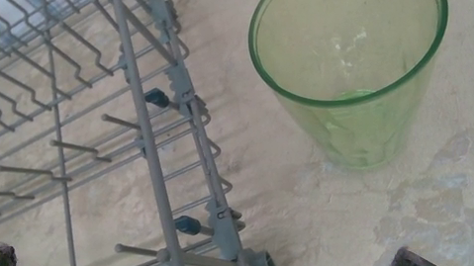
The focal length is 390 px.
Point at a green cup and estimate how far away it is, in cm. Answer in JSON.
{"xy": [347, 31], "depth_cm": 22.4}
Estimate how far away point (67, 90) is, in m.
0.444
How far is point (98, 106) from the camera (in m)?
0.412
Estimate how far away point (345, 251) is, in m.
0.265
